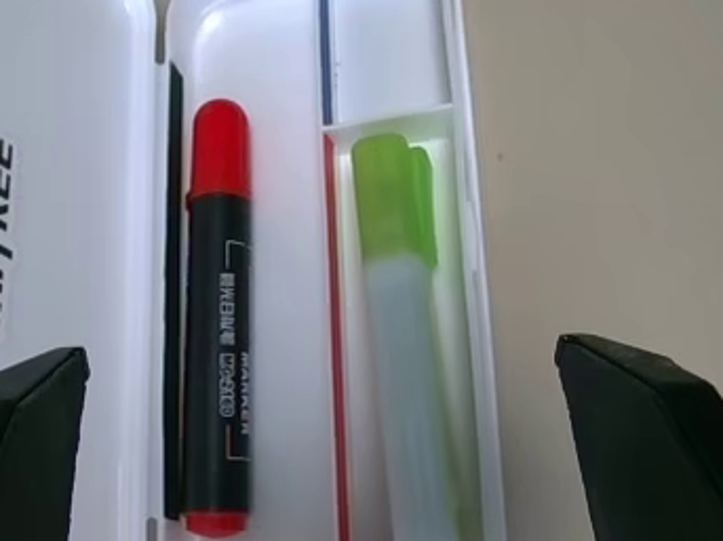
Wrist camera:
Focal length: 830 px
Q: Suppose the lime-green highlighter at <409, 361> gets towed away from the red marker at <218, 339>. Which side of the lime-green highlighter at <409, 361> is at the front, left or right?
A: right
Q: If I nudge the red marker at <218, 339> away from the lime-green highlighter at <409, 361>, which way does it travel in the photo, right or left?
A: left
